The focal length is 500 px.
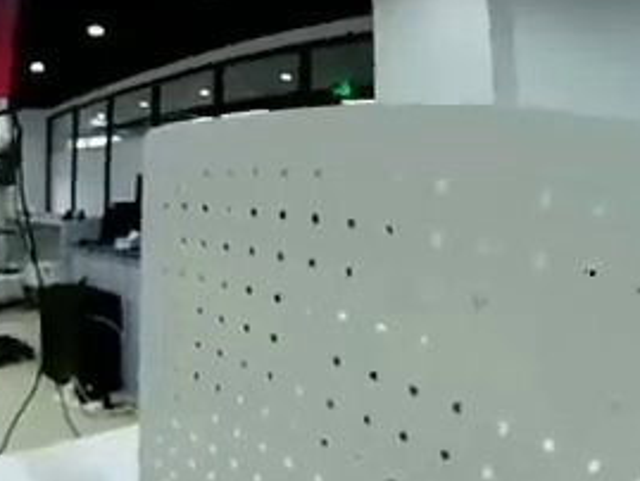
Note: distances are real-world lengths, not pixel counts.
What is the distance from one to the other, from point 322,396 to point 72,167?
587.8cm

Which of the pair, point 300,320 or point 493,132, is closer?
point 493,132

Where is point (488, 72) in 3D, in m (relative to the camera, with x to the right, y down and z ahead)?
(0.889, -0.856, 2.352)

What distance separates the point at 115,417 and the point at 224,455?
7.138 feet

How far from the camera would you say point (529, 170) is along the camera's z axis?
0.692ft

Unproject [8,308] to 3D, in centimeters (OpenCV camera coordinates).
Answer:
(-269.9, 52.2, 376.0)

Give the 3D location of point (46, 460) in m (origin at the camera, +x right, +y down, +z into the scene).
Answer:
(-0.314, 0.255, 0.483)

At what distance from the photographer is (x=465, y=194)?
0.232 meters

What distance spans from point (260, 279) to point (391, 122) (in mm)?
132

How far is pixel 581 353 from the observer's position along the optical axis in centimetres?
19.3

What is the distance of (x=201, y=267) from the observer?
1.177 ft

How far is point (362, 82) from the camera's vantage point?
12.178 feet

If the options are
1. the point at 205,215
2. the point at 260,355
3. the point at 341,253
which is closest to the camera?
the point at 341,253

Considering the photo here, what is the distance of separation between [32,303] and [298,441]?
4.397 metres

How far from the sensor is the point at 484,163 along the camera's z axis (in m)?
0.225

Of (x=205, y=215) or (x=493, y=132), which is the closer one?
(x=493, y=132)

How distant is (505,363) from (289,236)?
0.147 metres

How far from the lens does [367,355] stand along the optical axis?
0.875 feet

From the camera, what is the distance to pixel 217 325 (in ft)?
1.144

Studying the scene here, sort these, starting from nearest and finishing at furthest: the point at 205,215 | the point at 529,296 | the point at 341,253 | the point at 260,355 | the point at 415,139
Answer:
the point at 529,296, the point at 415,139, the point at 341,253, the point at 260,355, the point at 205,215

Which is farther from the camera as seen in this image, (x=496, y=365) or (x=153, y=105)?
(x=153, y=105)

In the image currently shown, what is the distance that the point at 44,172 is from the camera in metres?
5.417

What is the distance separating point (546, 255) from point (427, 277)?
6.3 cm
